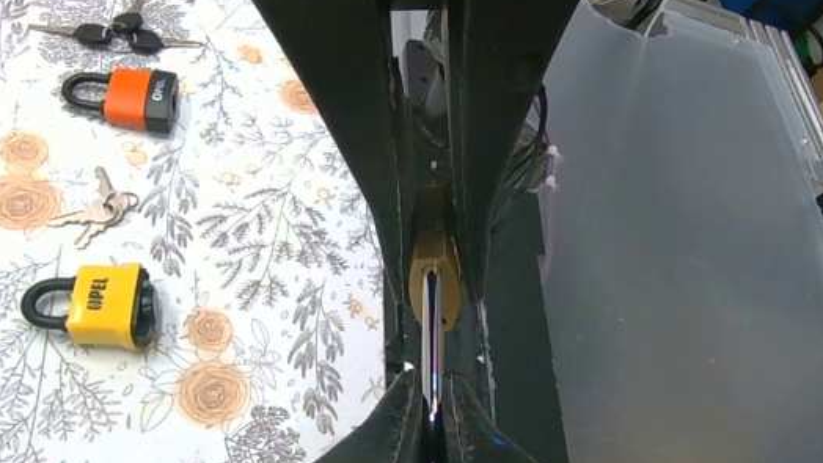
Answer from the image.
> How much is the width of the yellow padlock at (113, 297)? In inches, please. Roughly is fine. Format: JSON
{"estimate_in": 2}
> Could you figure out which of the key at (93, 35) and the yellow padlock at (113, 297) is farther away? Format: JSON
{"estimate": "key"}
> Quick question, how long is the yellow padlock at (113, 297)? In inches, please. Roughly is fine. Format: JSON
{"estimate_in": 3}
